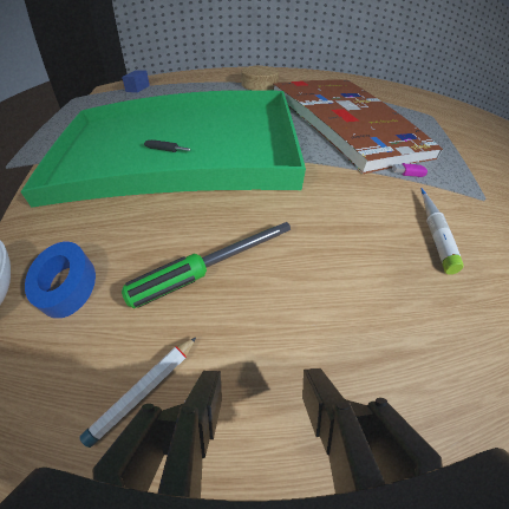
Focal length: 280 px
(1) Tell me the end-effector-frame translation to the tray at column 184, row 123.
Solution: Left by 8.7 cm, up by 23.0 cm and forward by 18.2 cm
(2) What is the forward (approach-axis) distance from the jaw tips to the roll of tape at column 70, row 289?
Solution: Around 3.8 cm
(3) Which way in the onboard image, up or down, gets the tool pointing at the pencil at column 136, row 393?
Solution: Down
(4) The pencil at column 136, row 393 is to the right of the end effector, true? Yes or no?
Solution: No
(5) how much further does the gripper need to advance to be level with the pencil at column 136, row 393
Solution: Around 1.2 cm
